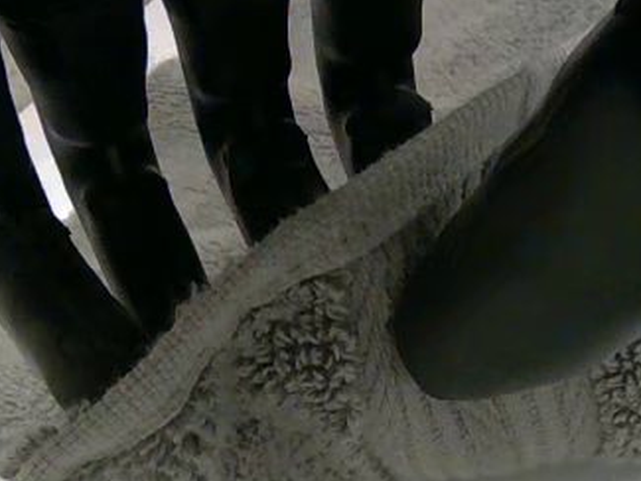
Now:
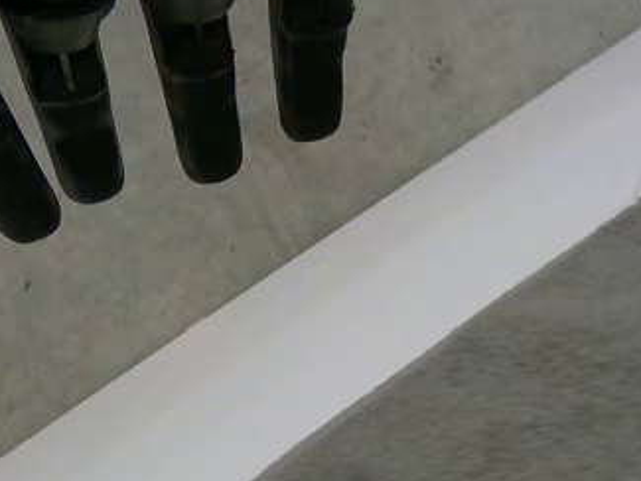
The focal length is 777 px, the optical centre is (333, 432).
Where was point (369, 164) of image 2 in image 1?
out of view
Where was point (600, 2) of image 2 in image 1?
out of view
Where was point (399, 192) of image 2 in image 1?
out of view
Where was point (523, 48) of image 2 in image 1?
out of view
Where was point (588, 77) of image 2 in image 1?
out of view
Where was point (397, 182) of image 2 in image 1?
out of view
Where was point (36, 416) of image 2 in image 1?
out of view
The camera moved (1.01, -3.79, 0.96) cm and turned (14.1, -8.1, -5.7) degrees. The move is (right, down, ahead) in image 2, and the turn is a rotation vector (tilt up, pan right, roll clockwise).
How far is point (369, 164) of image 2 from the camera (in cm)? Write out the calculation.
Same point in image 1: out of view, so can't triangulate
Depth ≈ 71.1 cm
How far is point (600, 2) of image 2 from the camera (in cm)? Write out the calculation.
Same point in image 1: out of view, so can't triangulate
Depth ≈ 77.6 cm
